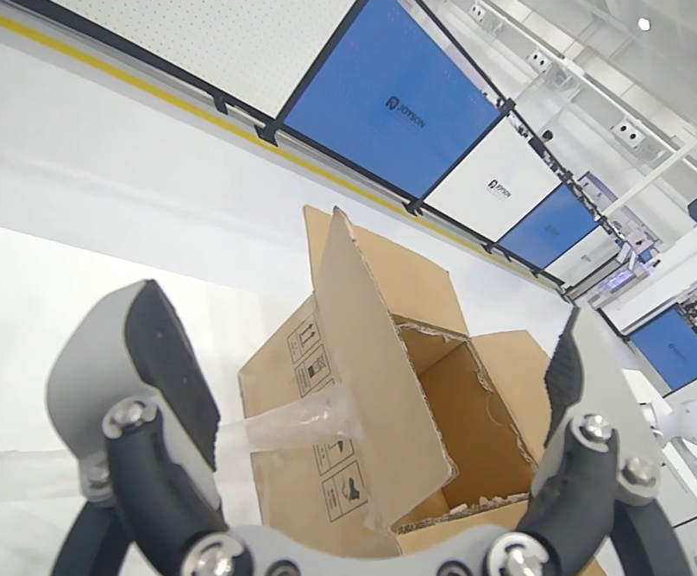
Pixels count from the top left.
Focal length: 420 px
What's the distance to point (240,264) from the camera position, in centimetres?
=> 164.3
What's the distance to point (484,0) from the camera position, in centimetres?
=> 628.3
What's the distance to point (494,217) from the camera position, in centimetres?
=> 377.0
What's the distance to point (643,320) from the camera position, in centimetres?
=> 481.9
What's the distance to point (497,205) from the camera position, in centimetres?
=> 365.3
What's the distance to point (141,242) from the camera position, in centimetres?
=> 140.0
